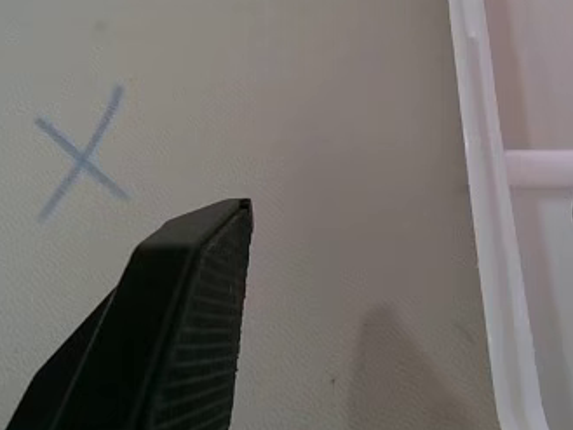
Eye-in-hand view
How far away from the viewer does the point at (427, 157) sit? 16.2 cm
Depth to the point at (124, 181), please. 16.6 cm
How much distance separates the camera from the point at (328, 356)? 14.7 cm
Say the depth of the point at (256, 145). 16.6 cm
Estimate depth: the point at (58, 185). 16.7 cm
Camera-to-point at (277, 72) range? 17.3 cm
